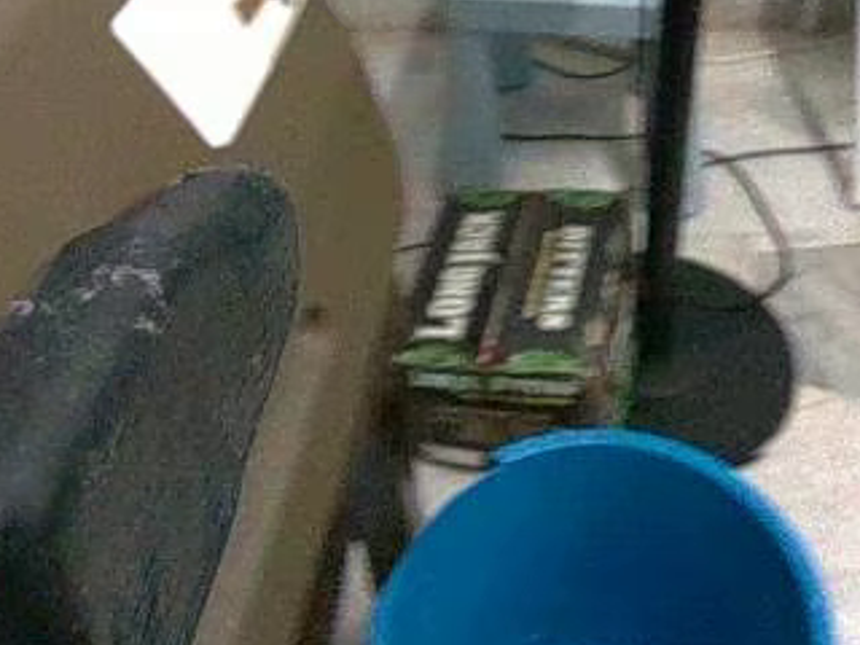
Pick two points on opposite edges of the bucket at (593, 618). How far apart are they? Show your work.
True span ~ 27.0 cm
Opposite edges: (372, 618), (831, 618)
Span in pixels = 831 - 372 = 459 px
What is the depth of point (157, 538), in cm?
7.2
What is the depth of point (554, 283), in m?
0.952
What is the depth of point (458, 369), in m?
0.896
